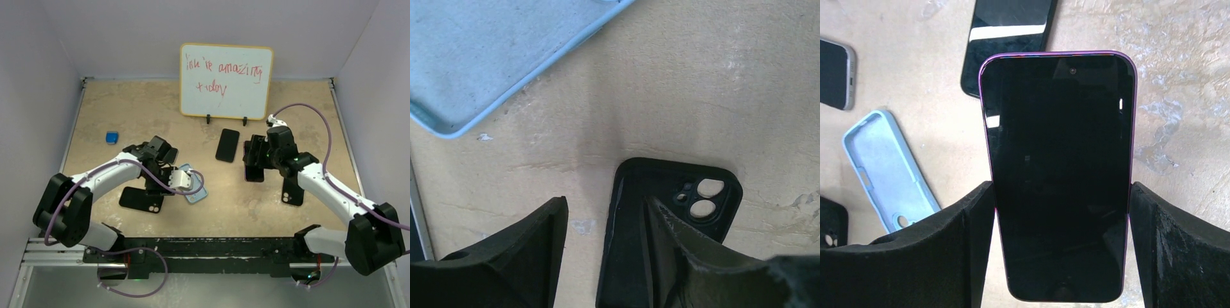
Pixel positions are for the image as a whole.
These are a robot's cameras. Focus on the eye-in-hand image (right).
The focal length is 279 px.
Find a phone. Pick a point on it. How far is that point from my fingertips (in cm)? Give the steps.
Where the fingertips would meet: at (1062, 186), depth ≈ 15.0 cm
Phone: at (1059, 160), depth ≈ 13.5 cm
Forward = object depth − fingertip depth = 13.5 − 15.0 = -1.5 cm
Right of the fingertips ≈ -0.2 cm
Down from the fingertips ≈ -1.4 cm
Total distance = √(forward² + right² + down²) = √((-1.5)² + (-0.2)² + (-1.4)²) = 2.1 cm
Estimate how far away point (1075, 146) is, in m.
0.132
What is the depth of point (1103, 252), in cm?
15.3
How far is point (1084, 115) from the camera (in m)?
0.127
